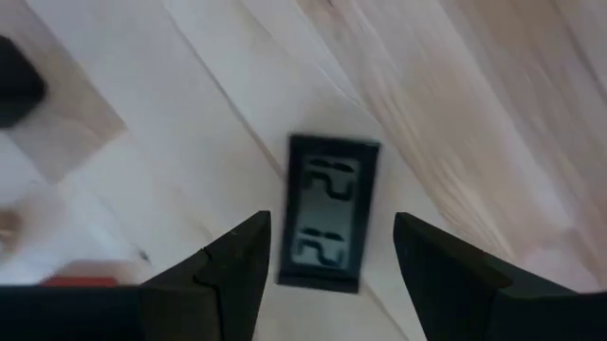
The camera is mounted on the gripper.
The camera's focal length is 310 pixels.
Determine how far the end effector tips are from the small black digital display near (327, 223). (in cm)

1.3 centimetres

